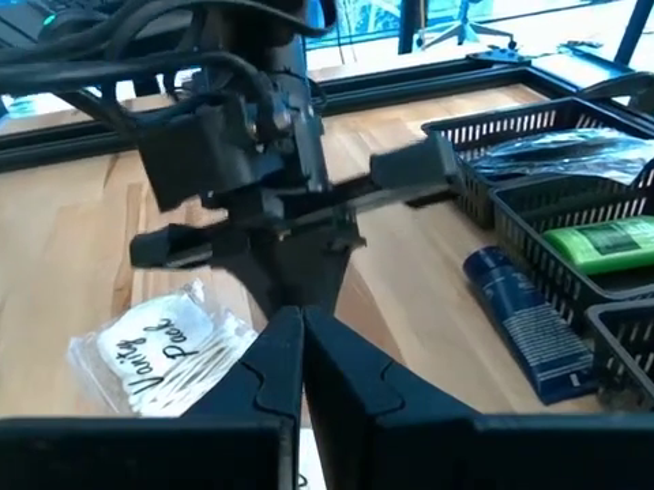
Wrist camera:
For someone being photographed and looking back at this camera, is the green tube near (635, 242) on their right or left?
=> left
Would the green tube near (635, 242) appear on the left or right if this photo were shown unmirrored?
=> right
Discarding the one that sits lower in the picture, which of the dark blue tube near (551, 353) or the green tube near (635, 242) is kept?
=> the green tube
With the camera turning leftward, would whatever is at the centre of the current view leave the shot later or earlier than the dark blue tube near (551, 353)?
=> later
